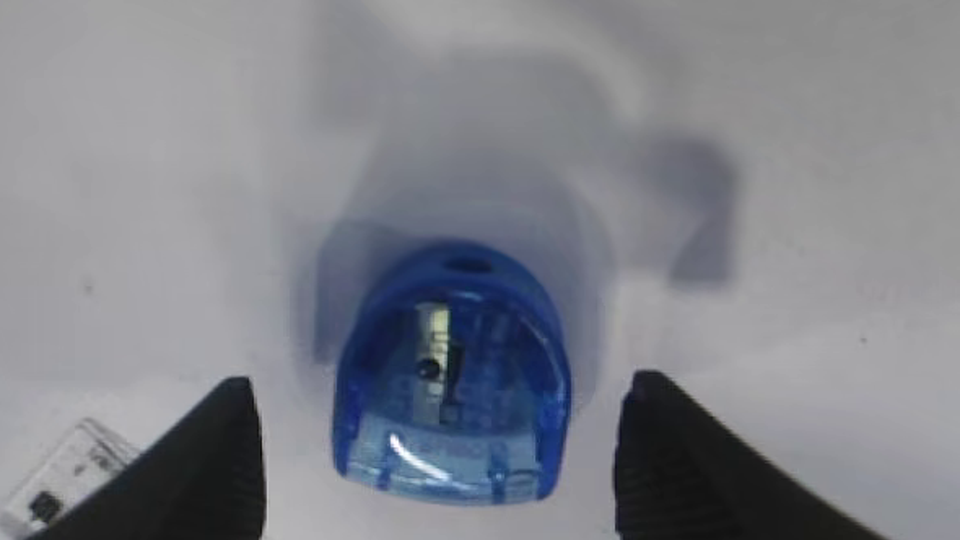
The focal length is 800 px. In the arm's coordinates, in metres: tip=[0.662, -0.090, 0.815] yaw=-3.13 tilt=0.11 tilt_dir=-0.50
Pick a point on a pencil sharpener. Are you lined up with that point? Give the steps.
Pencil sharpener: pixel (453, 373)
Spot straight below the gripper: (435, 392)
Offset right in the picture ≈ 0.003 m
Offset up in the picture ≈ 0.003 m
Picture right, in the arm's axes = (cos(yaw), sin(yaw)) = (cos(-3.13), sin(-3.13)) = (-1.000, -0.012)
Picture up, in the arm's axes = (-sin(yaw), cos(yaw)) = (0.012, -1.000)
Move = offset right × picture right + offset up × picture up = 0.003 × (-1.000, -0.012) + 0.003 × (0.012, -1.000) = (-0.003, -0.003) m
Goal = tip + move = (0.662, -0.090) + (-0.003, -0.003) = (0.659, -0.093) m
Length of the move = √((-0.003)² + (-0.003)²) = 0.004 m
Lined up (within 0.02 m)? 0.004 < 0.02, so yes
